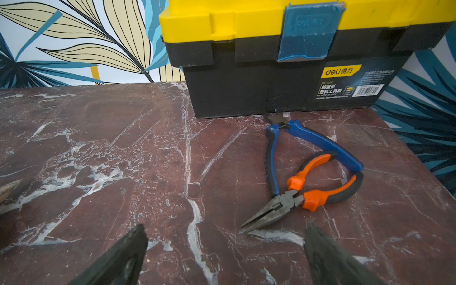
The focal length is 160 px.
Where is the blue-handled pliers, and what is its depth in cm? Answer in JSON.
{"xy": [308, 137], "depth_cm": 24.5}
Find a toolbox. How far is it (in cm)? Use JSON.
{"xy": [271, 73], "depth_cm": 23.9}
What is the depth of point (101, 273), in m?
0.062
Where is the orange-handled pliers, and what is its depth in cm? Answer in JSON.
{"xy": [320, 194], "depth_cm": 17.8}
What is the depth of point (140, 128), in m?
0.302
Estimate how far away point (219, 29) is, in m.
0.191
